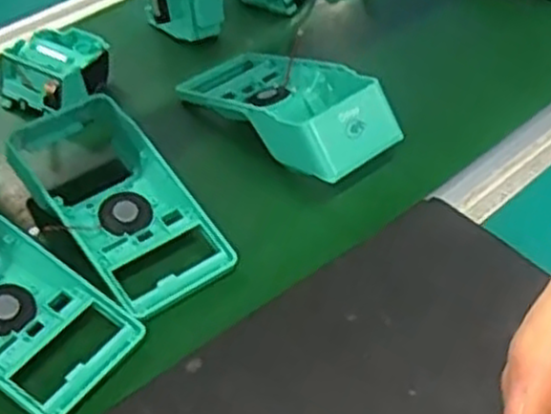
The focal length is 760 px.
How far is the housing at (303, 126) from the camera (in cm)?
58.4
